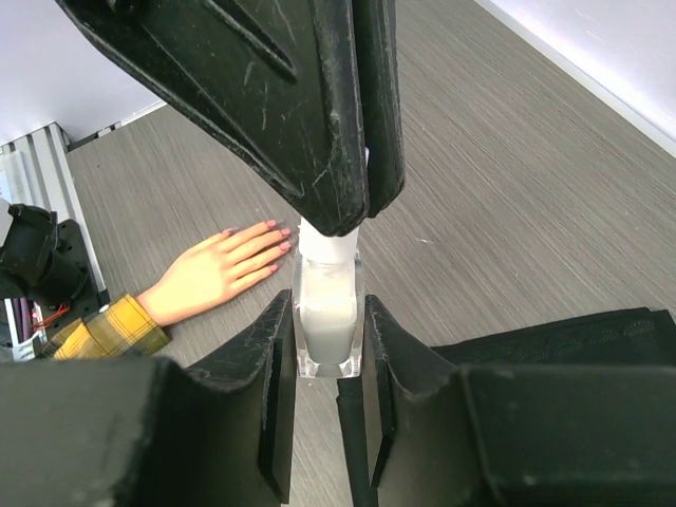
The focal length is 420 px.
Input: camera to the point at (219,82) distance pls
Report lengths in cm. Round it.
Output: 10 centimetres
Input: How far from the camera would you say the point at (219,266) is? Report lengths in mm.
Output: 486 millimetres
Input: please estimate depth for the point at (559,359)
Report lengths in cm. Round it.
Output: 42 centimetres
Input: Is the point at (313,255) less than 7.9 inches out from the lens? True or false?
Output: true
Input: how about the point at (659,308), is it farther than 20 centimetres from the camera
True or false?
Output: true
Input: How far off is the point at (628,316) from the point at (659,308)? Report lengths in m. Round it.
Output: 0.04 metres
